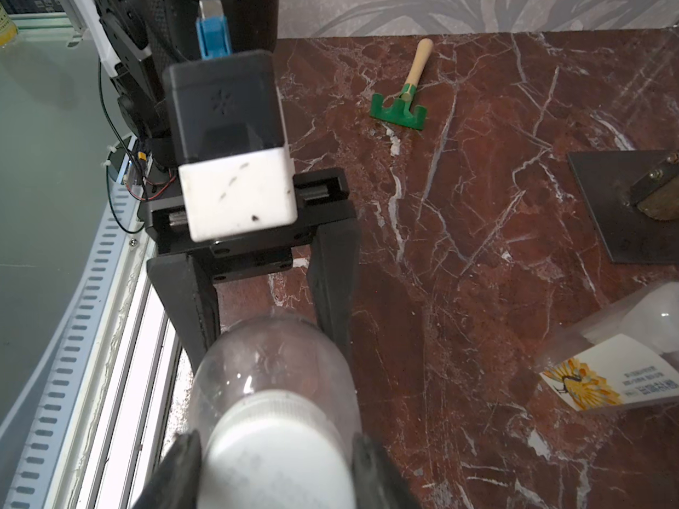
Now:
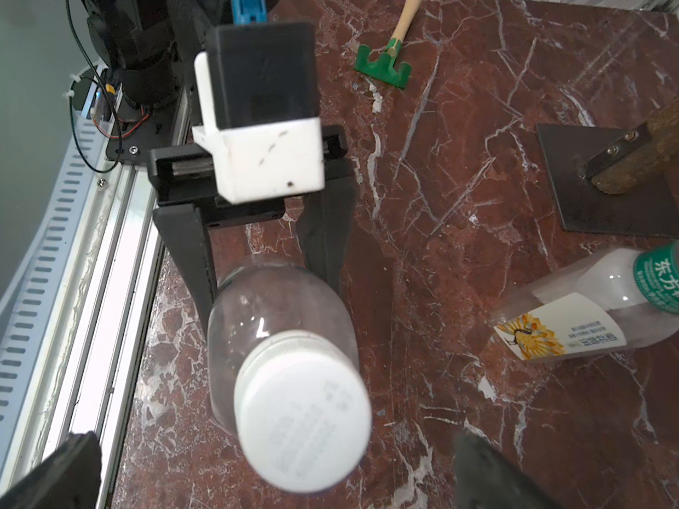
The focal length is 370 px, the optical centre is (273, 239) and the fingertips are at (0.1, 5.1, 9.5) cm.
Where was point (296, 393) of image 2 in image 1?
[264, 463]
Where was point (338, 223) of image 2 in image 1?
[340, 267]
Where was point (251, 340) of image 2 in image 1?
[231, 400]
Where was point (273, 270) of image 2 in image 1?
[268, 322]
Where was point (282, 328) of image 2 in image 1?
[263, 386]
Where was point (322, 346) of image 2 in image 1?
[298, 407]
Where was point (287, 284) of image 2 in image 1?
[277, 337]
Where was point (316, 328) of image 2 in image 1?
[300, 385]
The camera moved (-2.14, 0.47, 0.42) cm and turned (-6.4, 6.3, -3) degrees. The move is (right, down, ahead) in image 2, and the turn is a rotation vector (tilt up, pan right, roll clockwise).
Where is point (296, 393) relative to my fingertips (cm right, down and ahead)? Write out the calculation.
Match in image 1: (264, 463)
Lens distortion: small
Without the rotation = (264, 463) rotated by (6.4, -6.3, 3) degrees = (215, 410)
Parallax in x = 215 − 296 = -81 px
Pixels from centre = 215 − 273 = -58 px
Depth = (focal length × move right − pixels from centre × move ahead) ÷ parallax = (370 × (-2.14) − (-58) × 0.42) ÷ (-81) = (-791.8 − (-24.36)) ÷ (-81) = -767.44 ÷ (-81) = 9.5 cm
Right of the camera ≈ 0.6 cm
Down from the camera ≈ 3.7 cm
From the fingertips = (right, down, depth) − fingertips = (0.6, 3.7, 9.5) − (0.1, 5.1, 9.5) = (0.5, -1.4, 0.0) cm
Between the fingers? maybe
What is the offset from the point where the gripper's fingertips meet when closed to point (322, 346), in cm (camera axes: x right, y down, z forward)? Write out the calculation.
Match in image 1: (298, 407)
Lens distortion: small
Without the rotation = (298, 407) rotated by (6.4, -6.3, 3) degrees = (250, 359)
Parallax in x = 250 − 322 = -72 px
Pixels from centre = 250 − 273 = -23 px
Depth = (focal length × move right − pixels from centre × move ahead) ÷ parallax = (370 × (-2.14) − (-23) × 0.42) ÷ (-72) = (-791.8 − (-9.66)) ÷ (-72) = -782.14 ÷ (-72) = 10.9 cm
Right of the camera ≈ 1.4 cm
Down from the camera ≈ 2.9 cm
From the fingertips = (right, down, depth) − fingertips = (1.4, 2.9, 10.9) − (0.1, 5.1, 9.5) = (1.3, -2.2, 1.4) cm
Between the fingers? no
